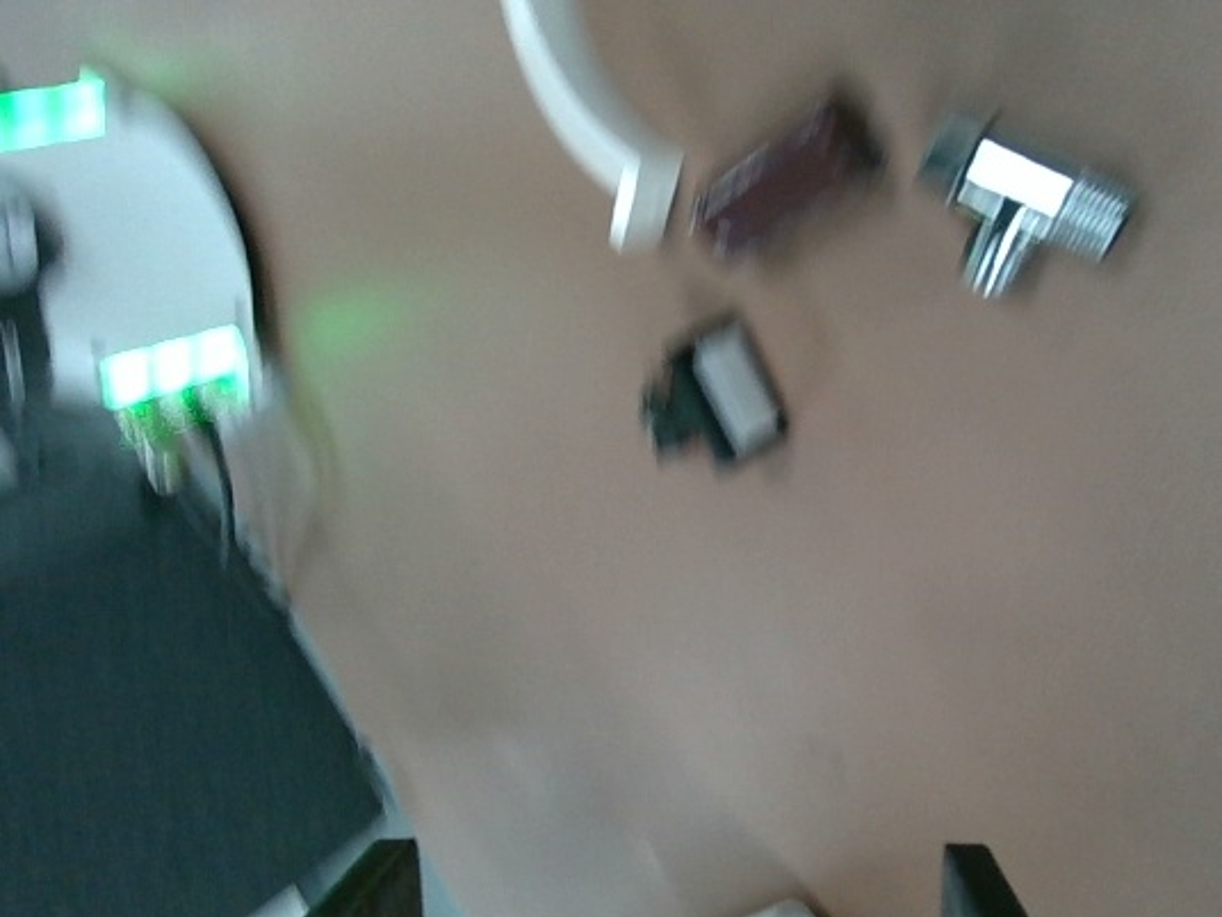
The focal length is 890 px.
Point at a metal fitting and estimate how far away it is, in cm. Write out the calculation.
Location: (1027, 195)
Edge pixels: (919, 173), (1094, 261)
Span in the image = sqrt((1094 - 919)**2 + (261 - 173)**2) = 196 px
Physical span ~ 5.7 cm
Distance from the camera = focal length * physical span / span in the image = 890 * 5.7 / 196 = 25.9 cm
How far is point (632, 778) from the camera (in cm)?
52.9
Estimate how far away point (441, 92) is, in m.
0.37
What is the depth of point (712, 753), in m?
0.47
